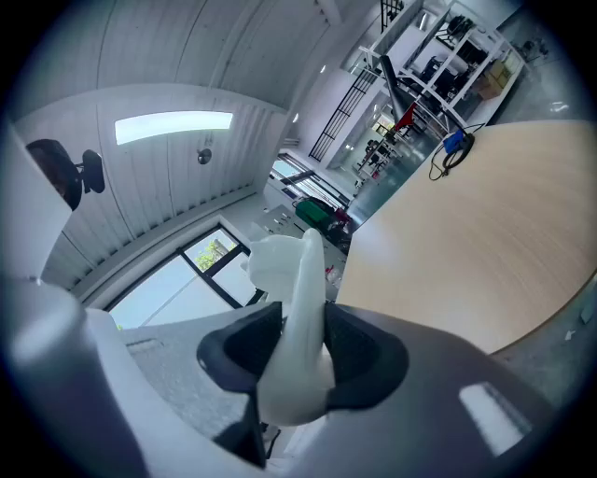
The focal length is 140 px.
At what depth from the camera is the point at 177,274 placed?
67.97 inches

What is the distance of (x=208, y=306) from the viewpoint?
5.683 ft

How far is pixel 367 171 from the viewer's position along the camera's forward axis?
15.730 ft

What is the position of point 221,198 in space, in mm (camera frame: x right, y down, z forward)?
(-1581, -715, 2476)

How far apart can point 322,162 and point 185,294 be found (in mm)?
6112

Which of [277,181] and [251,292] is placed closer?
[251,292]

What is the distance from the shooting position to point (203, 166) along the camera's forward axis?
1710 millimetres

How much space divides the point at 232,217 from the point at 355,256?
2411mm

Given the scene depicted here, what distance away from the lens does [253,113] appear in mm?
1691

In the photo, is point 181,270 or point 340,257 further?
point 340,257

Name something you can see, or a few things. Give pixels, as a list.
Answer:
- dish (293, 279)

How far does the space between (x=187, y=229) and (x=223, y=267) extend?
863 mm

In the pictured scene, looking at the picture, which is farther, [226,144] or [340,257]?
[340,257]

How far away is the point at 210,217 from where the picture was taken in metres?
2.237

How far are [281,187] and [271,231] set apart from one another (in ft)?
6.617

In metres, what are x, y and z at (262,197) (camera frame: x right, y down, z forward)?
(-0.959, -0.896, 3.215)

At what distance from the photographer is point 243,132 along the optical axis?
1.854 meters

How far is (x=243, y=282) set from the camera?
2210 millimetres
